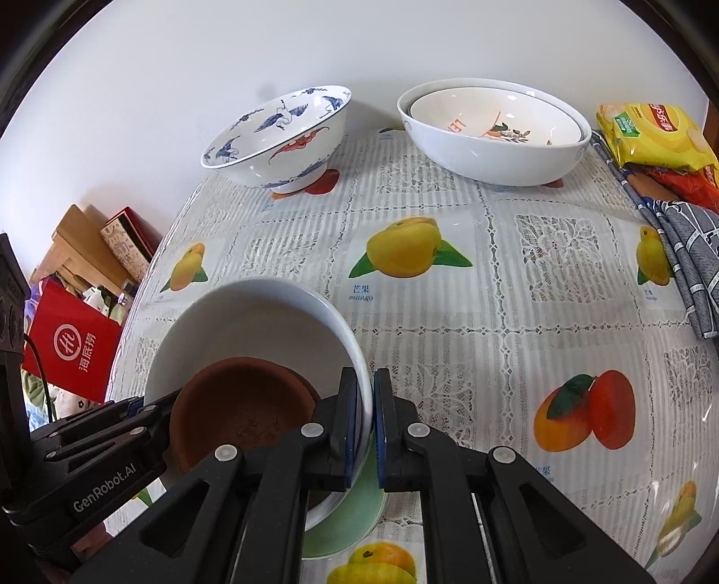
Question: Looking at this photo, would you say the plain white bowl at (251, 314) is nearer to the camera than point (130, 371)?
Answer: yes

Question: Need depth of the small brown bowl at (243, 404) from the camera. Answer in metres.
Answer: Somewhere near 0.119 metres.

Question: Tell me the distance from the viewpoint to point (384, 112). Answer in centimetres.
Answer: Close to 31.1 centimetres.

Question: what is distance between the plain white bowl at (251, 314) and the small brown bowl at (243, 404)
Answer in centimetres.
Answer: Best guess: 4.7 centimetres.

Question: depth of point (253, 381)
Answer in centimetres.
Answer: Approximately 12.0 centimetres.

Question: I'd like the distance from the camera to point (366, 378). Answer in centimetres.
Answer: It's about 9.6 centimetres away.

